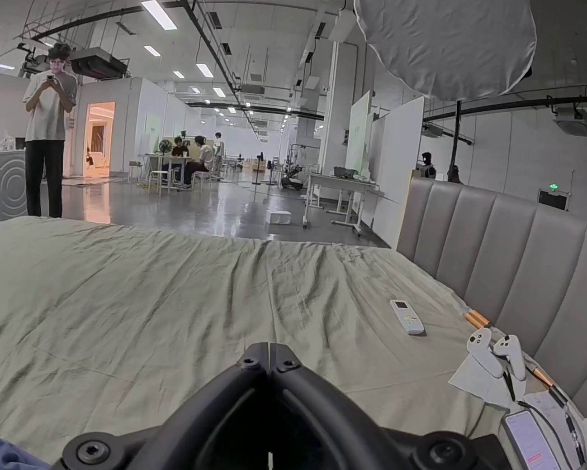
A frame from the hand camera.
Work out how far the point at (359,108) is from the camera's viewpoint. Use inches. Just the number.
158.4

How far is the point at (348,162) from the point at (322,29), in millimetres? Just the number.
4137

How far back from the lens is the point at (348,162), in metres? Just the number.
4.346

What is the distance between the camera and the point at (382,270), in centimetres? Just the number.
88.6

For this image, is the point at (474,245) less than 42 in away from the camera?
yes

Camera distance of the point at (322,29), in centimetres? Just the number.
525.9

